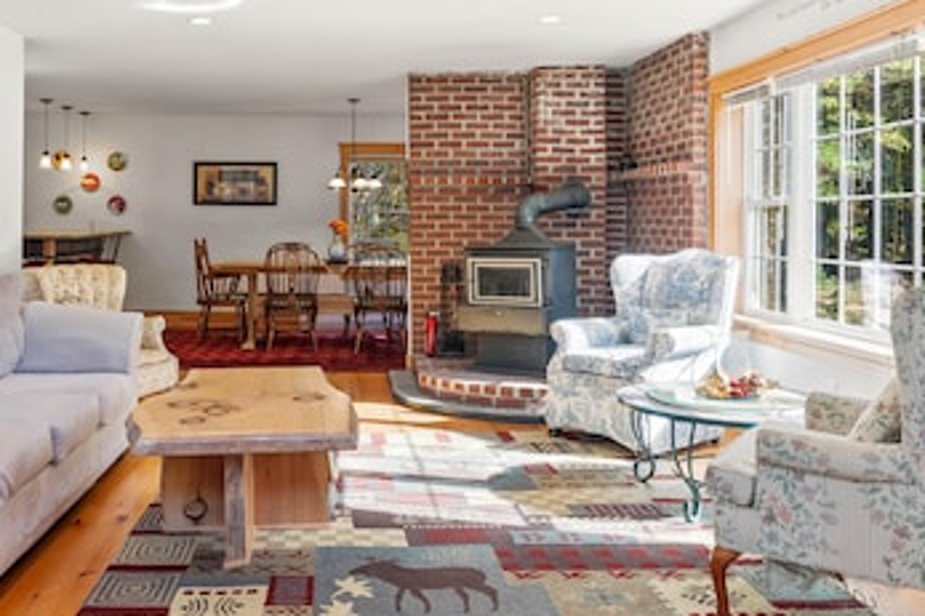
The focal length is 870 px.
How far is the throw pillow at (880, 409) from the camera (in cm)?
239.8
